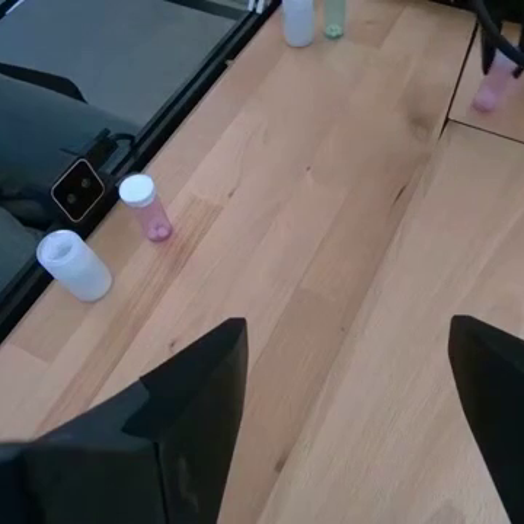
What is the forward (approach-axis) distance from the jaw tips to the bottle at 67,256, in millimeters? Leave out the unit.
216
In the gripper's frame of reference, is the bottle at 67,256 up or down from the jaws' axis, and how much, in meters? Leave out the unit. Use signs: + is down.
0.060
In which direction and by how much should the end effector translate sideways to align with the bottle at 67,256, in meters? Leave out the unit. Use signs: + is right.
-0.187
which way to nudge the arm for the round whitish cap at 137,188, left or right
left
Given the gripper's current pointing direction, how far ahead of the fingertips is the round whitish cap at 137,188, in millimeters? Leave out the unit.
259
